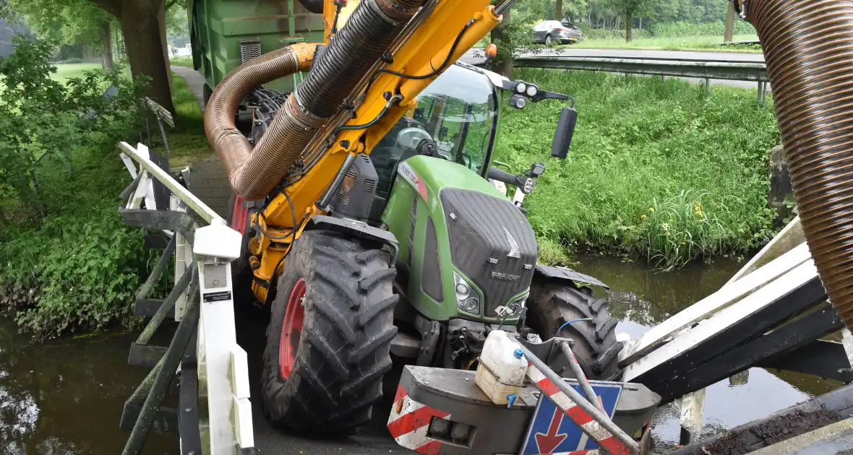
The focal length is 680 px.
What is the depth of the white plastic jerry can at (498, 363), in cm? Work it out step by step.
Edge pixels: (501, 330), (501, 404)
Real size ≈ 32.9 cm
Size in pixels = 404 − 330 = 74 px
Distance = focal length × real size ÷ size in pixels = 680 × 32.9 ÷ 74 = 302.3 cm
